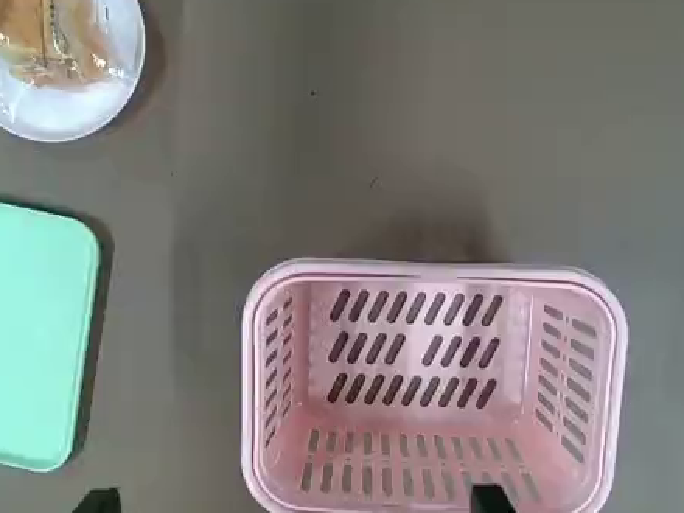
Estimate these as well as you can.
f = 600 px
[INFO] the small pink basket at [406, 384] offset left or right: right 8 cm
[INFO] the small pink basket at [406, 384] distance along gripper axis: 43 cm
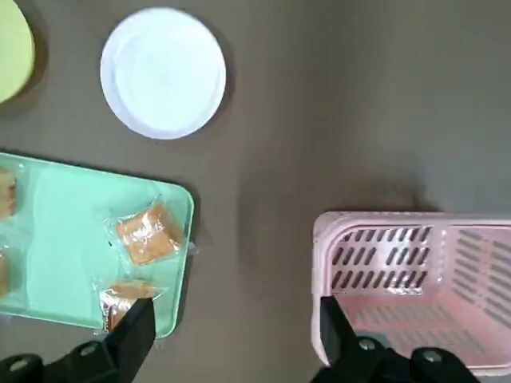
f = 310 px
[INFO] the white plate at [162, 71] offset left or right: left 13 cm
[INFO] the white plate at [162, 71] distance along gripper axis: 33 cm
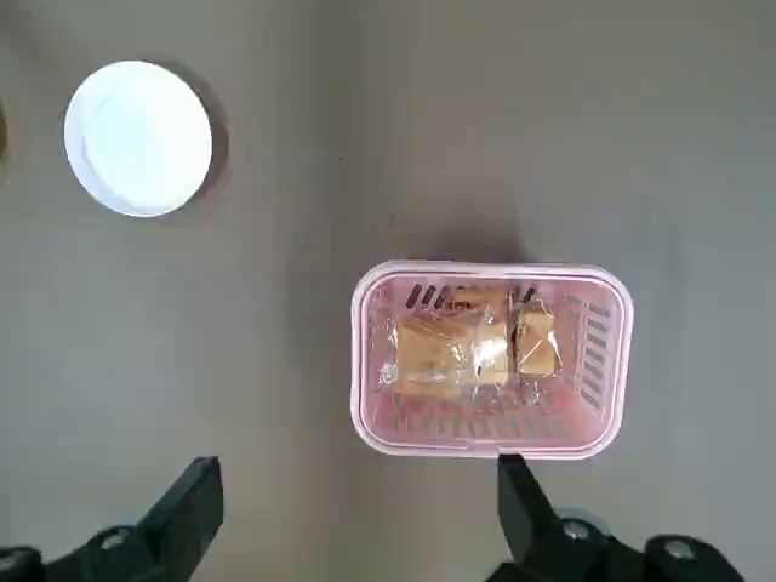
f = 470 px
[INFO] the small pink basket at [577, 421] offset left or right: right 21 cm
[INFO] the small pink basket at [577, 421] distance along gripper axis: 33 cm
